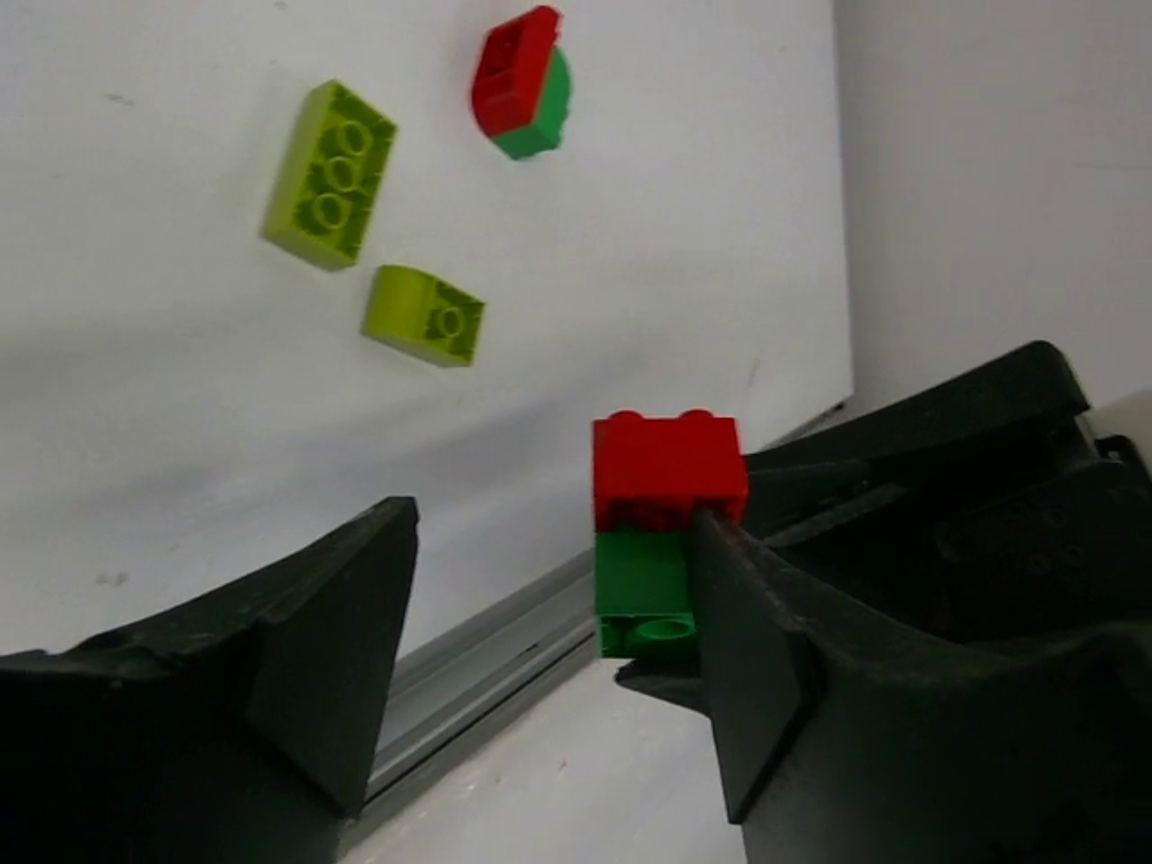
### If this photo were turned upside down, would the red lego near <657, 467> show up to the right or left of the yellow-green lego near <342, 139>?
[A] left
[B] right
A

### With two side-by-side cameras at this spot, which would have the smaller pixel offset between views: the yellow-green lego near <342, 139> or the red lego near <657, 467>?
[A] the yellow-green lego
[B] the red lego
A

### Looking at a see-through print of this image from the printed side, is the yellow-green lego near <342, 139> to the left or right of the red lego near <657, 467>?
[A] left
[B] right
A

